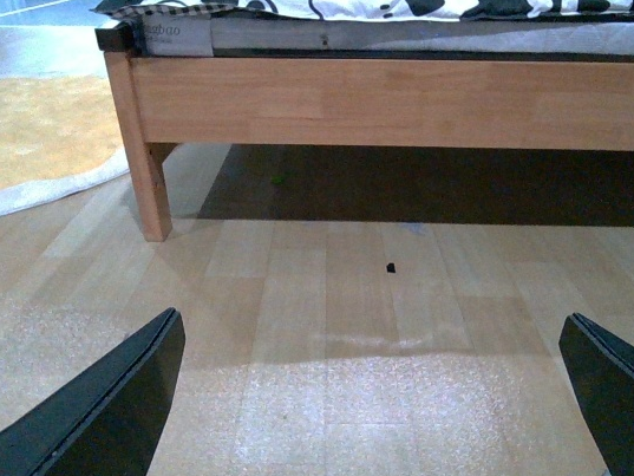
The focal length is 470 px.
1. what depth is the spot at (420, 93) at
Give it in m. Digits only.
0.826
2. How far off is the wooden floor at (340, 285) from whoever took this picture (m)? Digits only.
0.932
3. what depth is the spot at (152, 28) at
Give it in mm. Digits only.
787
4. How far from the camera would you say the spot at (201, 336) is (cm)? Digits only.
81.8
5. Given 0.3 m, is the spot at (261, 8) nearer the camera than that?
no
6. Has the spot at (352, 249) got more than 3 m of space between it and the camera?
no
